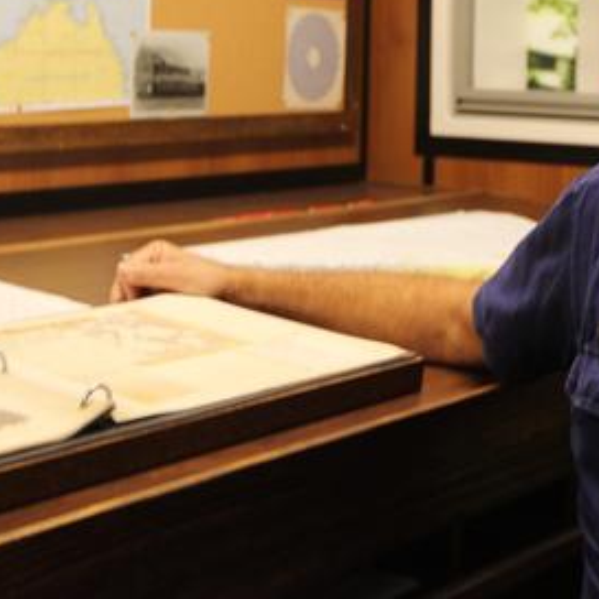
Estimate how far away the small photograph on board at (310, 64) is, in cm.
262.1
